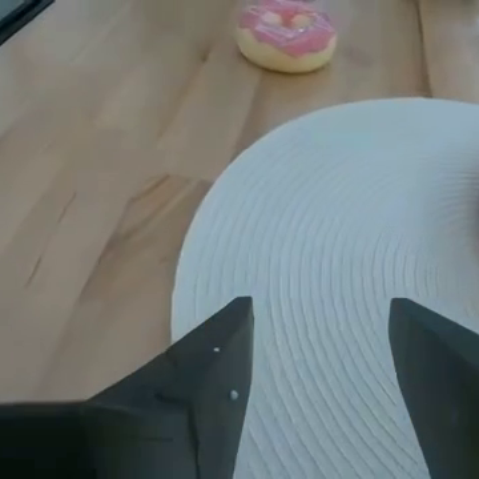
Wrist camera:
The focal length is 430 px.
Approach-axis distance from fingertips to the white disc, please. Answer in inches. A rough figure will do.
5 in

